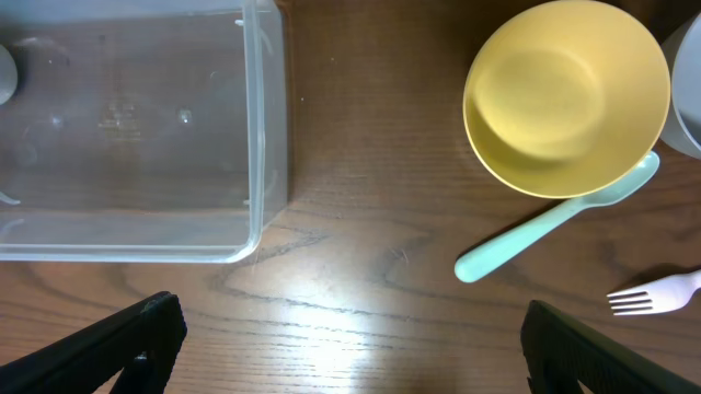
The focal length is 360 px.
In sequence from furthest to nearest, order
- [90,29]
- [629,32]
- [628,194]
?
[90,29]
[628,194]
[629,32]

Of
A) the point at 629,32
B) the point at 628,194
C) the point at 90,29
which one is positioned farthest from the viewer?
the point at 90,29

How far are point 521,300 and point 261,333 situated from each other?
0.713ft

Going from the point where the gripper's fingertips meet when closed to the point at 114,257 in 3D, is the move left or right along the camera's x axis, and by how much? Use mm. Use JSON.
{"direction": "left", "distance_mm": 138}

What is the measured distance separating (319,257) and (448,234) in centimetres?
10.5

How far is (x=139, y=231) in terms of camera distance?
31.0 centimetres

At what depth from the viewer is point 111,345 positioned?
0.069m

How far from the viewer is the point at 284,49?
27.7cm

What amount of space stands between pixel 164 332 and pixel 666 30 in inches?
13.53

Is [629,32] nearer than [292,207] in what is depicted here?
Yes

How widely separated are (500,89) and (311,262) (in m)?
0.198

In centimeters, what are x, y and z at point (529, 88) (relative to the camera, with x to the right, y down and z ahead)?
(13.3, -7.8, 25.8)

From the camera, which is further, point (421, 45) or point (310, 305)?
point (310, 305)

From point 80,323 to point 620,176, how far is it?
451 millimetres

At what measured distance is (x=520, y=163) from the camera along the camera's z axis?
261 mm

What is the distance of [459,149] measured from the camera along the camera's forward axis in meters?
0.271

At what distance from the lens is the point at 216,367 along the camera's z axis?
1.039 ft

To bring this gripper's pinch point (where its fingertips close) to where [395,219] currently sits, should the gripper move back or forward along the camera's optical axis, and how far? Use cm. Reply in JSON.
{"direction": "forward", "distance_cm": 18.8}

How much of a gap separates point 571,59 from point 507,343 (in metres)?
0.221

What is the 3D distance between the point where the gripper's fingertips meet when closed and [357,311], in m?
0.210

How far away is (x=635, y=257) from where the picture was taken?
26.5cm

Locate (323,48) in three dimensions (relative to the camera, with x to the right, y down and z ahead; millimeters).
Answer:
(-18, -113, 273)

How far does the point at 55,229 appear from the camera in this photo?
0.319 meters

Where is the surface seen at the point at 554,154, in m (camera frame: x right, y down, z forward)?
(0.153, -0.030, 0.260)

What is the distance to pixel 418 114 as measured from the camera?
0.889 ft

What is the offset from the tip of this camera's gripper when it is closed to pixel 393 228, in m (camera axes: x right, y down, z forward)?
(0.037, -0.009, 0.189)

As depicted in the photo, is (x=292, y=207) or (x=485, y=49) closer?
(x=485, y=49)
